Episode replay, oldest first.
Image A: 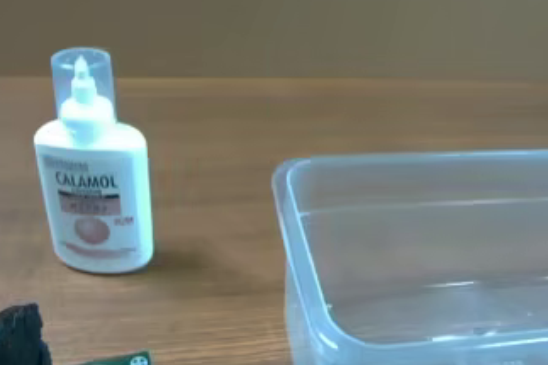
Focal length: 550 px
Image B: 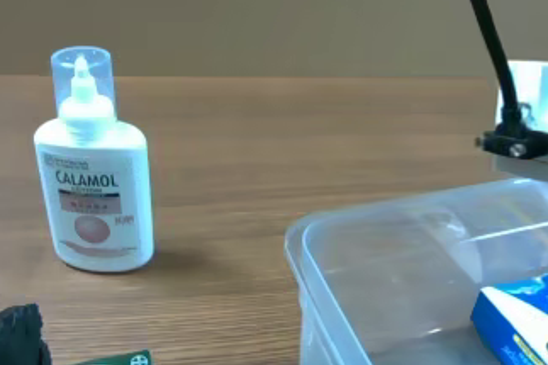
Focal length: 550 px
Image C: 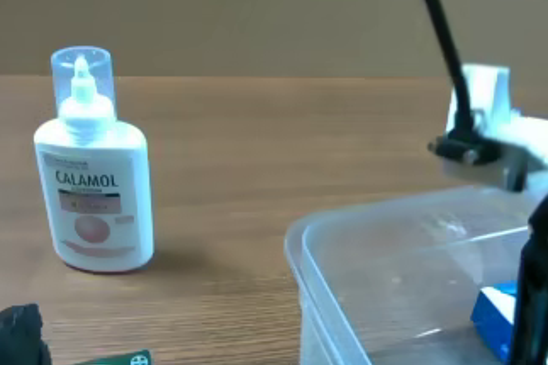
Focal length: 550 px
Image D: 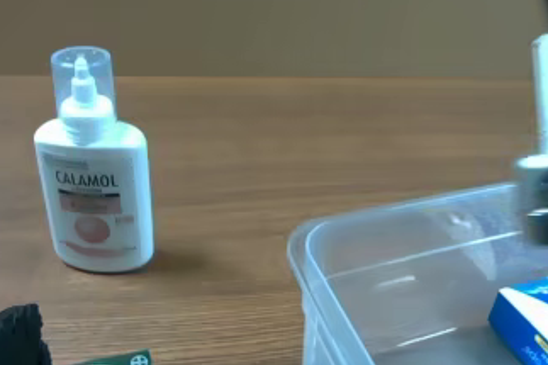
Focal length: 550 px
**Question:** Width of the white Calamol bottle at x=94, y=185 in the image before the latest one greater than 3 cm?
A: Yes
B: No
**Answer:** A

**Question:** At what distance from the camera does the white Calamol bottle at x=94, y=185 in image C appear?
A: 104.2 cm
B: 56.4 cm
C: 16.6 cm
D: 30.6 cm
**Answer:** D

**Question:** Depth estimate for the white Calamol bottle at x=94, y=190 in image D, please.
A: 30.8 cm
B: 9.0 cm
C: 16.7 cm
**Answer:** A

